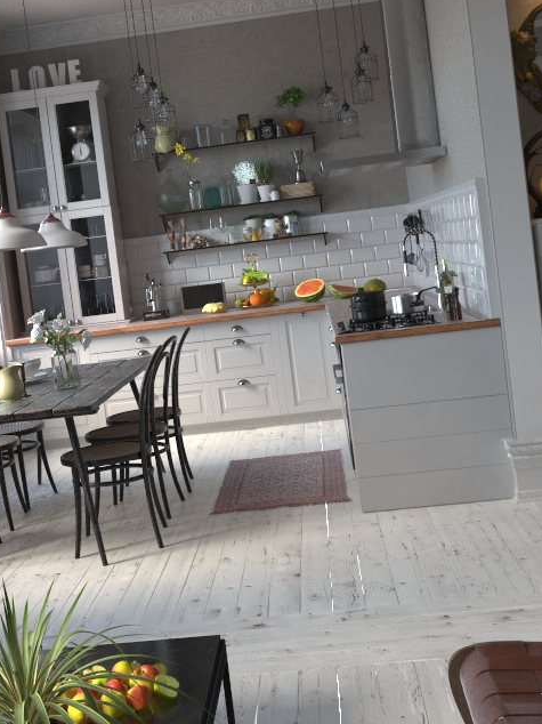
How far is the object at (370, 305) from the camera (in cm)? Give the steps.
Edges: (350, 307), (386, 307)
Real size ≈ 17.6 cm
Apparent size = 386 − 350 = 36 px
Focal length ≈ 1010 px
Distance = focal length × real size / apparent size = 1010 × 17.6 / 36 = 493.8 cm
